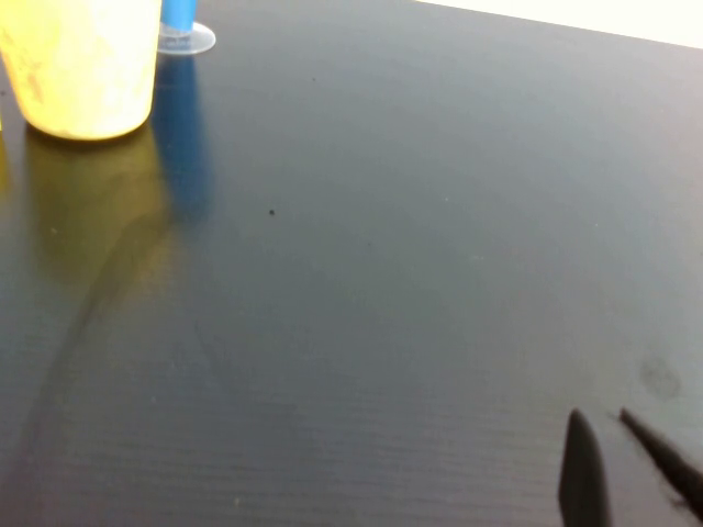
1. distance camera pixel (560, 184)
Looking through the camera, pixel (560, 184) is about 14.5 inches away.
2. With pixel (353, 306) as zero, what's the depth of pixel (664, 194)?
Relative to the camera, pixel (664, 194) is deeper than pixel (353, 306) by 4.8 inches.
3. Measured from the camera, is pixel (540, 464) farther than pixel (38, 226)? Yes or no?
no
